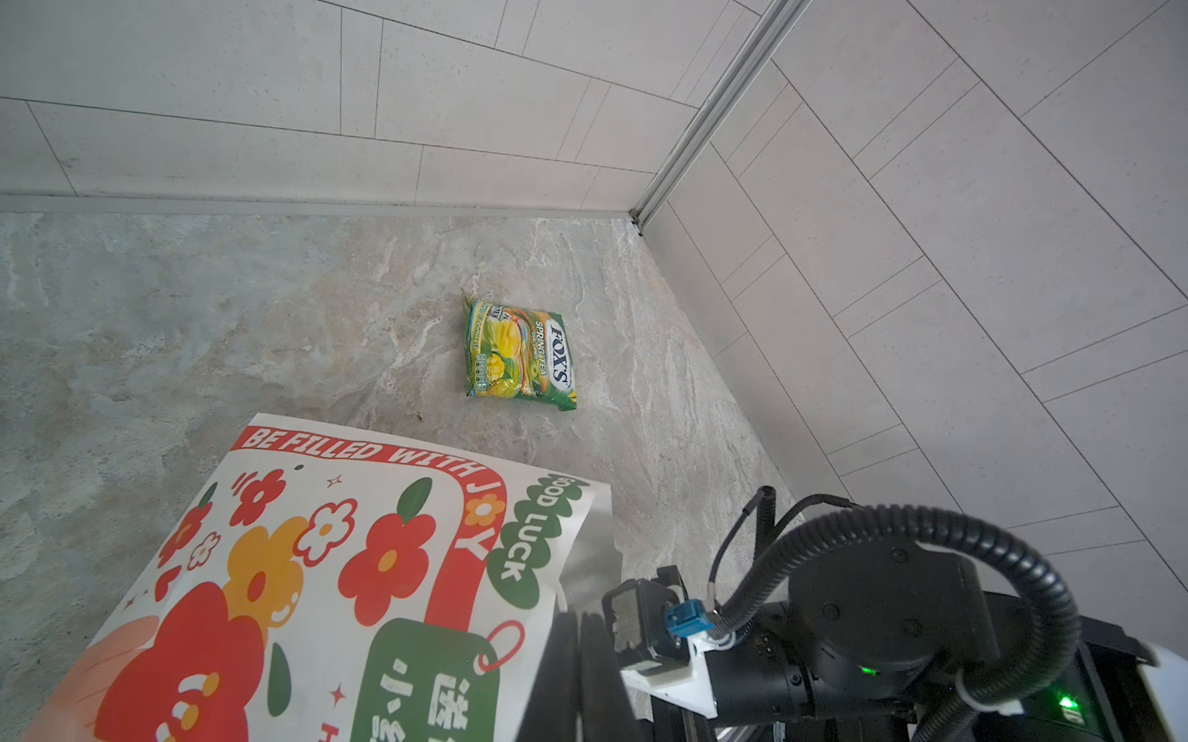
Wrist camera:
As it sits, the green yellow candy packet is 38 millimetres tall.
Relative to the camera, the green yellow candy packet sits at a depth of 497 millimetres.
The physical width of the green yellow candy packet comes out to 140 millimetres.
